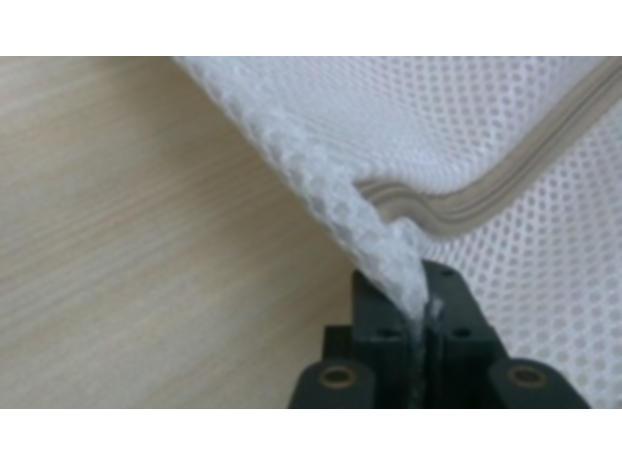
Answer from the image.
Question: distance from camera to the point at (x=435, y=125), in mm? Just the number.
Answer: 135

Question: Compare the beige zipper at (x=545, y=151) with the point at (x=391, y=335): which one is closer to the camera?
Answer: point at (x=391, y=335)

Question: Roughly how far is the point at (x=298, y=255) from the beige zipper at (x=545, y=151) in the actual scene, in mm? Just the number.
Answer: 82

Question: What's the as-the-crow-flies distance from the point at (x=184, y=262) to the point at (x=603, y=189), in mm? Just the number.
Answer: 118

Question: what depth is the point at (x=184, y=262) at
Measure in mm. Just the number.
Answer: 128

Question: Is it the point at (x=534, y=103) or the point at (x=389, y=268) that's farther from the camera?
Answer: point at (x=534, y=103)

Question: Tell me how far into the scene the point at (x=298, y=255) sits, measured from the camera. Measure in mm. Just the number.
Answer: 136

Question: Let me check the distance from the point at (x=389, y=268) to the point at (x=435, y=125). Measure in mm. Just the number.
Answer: 64

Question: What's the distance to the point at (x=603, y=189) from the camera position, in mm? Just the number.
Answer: 130

